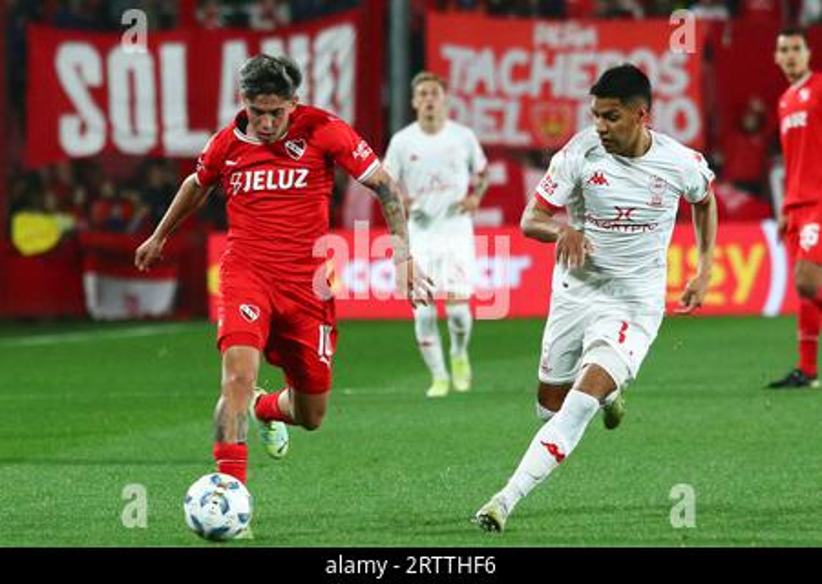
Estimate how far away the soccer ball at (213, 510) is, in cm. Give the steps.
Endpoints: (183, 506), (252, 506)
True size ≈ 25.8 cm
Apparent size = 252 - 183 = 69 px
Focal length ≈ 2020 px
Depth = focal length × true size / apparent size = 2020 × 25.8 / 69 = 755.3 cm
